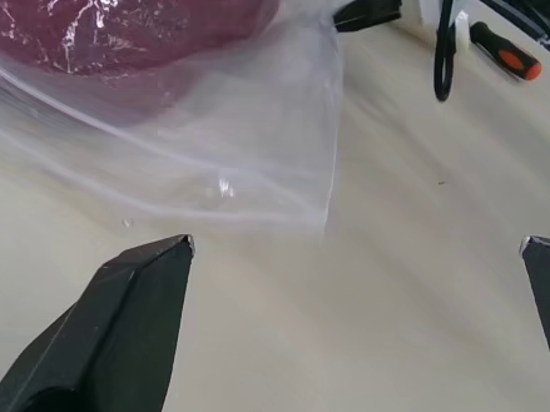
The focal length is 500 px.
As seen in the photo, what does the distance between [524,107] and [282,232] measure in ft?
1.077

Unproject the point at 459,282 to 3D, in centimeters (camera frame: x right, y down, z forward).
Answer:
(9.8, 4.1, 25.5)

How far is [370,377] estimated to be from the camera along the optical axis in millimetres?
198

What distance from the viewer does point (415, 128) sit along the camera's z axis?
13.07 inches

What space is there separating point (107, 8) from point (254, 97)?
92 mm

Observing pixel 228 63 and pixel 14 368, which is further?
pixel 228 63

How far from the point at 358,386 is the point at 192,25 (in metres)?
0.186

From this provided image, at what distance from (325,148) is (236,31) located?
81 millimetres

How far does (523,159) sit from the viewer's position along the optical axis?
37.1 cm

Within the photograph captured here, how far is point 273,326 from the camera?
19.5 cm

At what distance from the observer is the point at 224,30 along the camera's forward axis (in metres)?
0.272

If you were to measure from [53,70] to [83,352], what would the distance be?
0.599 ft

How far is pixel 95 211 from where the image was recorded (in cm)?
19.6

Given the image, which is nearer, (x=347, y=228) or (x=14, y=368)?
(x=14, y=368)

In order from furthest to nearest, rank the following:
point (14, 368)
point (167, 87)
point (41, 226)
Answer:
point (167, 87) > point (41, 226) > point (14, 368)

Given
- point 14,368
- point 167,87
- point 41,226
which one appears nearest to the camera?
point 14,368

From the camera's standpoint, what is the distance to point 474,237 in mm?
286

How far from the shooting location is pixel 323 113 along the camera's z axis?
297 mm

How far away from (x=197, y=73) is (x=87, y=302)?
0.214 m

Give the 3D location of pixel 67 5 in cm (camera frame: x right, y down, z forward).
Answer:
(-8.1, -7.9, 20.5)

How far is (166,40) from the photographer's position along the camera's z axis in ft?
0.793

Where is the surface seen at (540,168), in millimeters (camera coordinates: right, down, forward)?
(209, -30, 374)
